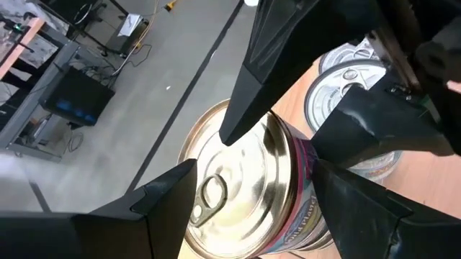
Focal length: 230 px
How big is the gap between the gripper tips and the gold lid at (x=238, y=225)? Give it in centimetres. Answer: 2.9 centimetres.
